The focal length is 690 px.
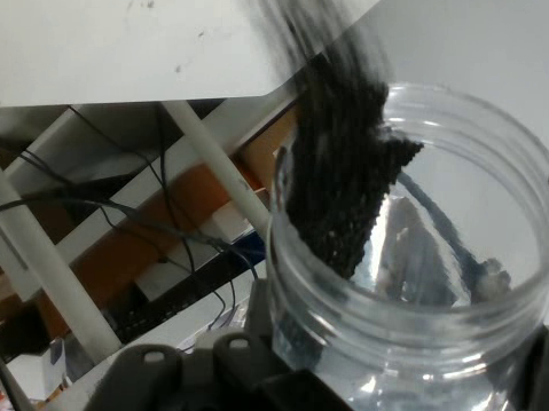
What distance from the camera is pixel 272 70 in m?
0.762

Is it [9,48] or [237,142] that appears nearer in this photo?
[9,48]

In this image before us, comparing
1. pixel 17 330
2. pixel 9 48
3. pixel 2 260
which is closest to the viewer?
pixel 9 48

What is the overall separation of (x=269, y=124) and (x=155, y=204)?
28.0 cm

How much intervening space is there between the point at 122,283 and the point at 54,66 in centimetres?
102.4

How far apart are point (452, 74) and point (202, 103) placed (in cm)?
52.4

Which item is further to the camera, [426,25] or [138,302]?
[138,302]

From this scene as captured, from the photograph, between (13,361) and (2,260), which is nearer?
(2,260)

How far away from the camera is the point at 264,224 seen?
47.13 inches

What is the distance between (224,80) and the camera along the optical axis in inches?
27.19

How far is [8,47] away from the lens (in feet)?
1.299

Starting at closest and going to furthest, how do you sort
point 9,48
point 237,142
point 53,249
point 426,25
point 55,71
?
1. point 9,48
2. point 55,71
3. point 53,249
4. point 426,25
5. point 237,142

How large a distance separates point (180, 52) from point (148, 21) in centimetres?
8.3

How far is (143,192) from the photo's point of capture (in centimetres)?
133.6

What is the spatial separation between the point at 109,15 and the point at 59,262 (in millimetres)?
473

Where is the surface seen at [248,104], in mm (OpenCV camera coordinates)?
(-47, -181, 1247)

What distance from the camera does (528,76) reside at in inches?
39.45

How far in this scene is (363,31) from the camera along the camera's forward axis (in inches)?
43.01

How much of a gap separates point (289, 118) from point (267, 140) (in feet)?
0.220

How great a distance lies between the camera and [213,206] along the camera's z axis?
51.48 inches

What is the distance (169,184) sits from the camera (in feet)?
4.349

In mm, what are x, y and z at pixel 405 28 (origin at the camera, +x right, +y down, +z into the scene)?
(197, -268, 1061)

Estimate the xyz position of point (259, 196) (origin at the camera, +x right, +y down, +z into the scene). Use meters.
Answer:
(-0.031, -0.019, 1.443)
